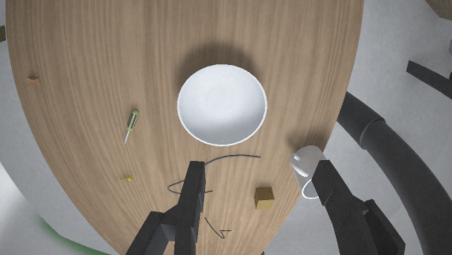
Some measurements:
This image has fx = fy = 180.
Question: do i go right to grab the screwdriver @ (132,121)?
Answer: no

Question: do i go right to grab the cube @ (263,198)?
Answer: yes

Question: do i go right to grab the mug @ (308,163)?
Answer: yes

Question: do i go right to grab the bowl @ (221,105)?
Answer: no

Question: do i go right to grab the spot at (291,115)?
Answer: yes

